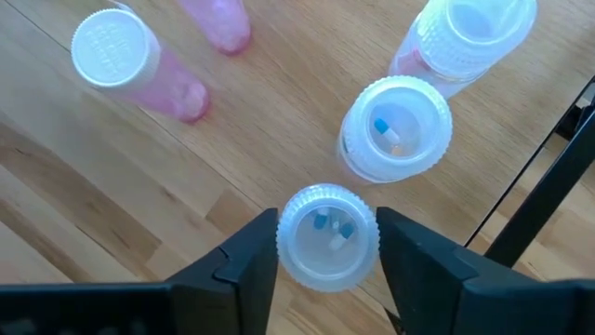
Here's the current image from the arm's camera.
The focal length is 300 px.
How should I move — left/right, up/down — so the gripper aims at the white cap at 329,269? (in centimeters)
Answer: left 0.2 and down 0.9
